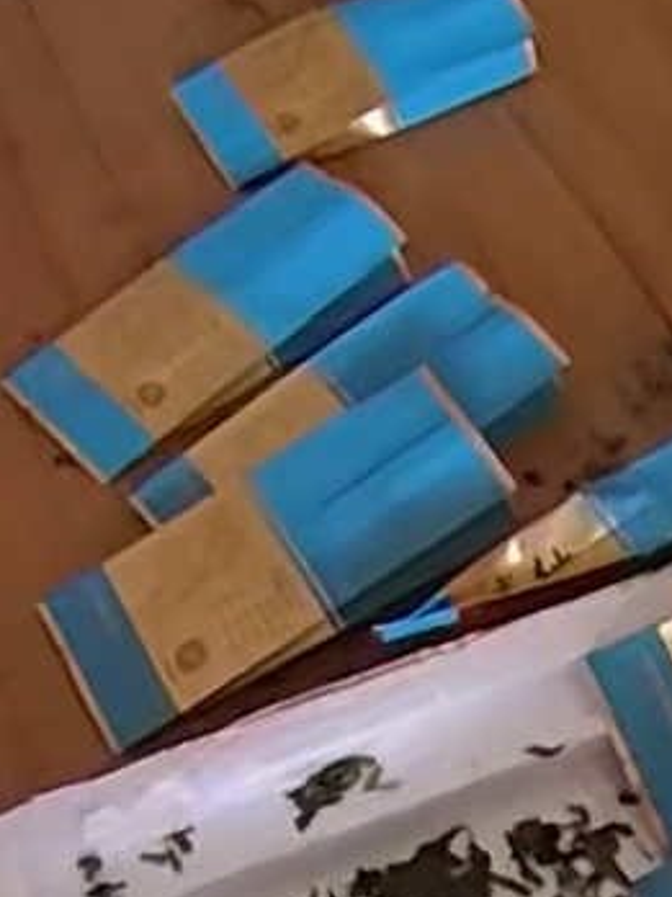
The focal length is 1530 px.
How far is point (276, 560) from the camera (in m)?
0.420
